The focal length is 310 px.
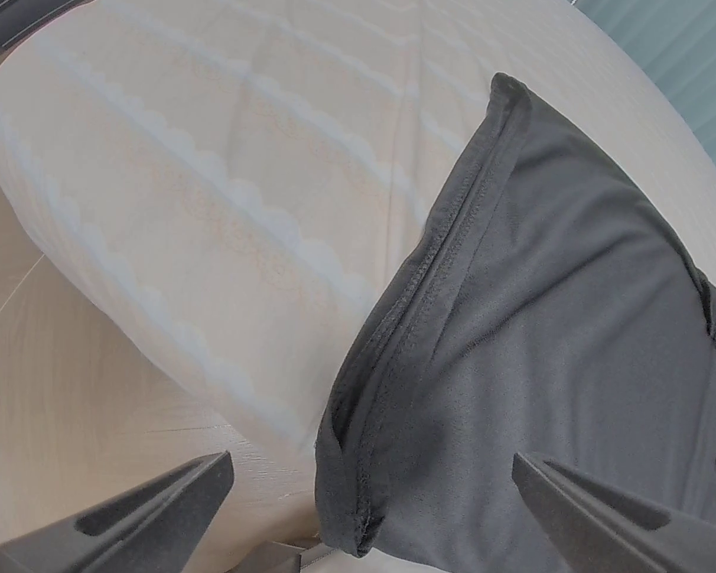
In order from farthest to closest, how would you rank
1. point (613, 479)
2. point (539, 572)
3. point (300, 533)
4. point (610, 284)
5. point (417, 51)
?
1. point (300, 533)
2. point (417, 51)
3. point (610, 284)
4. point (613, 479)
5. point (539, 572)

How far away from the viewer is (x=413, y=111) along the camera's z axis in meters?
0.212

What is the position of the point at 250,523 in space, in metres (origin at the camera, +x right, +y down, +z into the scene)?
(-0.193, 0.407, 0.426)

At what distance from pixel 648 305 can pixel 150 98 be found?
1.463 ft

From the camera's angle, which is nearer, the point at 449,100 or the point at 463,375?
the point at 463,375

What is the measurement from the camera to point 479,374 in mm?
154

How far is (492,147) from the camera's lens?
213 mm

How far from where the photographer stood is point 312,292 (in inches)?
6.05

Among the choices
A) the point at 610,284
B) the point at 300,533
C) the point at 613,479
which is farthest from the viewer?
the point at 300,533

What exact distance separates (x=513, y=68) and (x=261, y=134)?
313 millimetres

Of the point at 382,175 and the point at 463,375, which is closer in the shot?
the point at 463,375

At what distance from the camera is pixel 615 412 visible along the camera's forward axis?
17.4cm

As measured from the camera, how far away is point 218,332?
14.0 centimetres

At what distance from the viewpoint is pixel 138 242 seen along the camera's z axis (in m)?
0.142

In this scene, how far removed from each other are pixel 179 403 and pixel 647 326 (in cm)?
65.4

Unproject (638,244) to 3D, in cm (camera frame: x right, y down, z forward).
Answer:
(29.1, -4.9, 24.6)

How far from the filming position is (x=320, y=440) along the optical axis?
13.2cm

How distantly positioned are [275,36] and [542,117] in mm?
256

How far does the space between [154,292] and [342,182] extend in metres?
0.120

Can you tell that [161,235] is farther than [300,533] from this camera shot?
No

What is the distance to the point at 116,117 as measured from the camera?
15.7 centimetres

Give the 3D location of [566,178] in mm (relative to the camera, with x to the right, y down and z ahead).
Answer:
(184, -100, 233)

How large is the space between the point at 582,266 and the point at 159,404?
0.618m
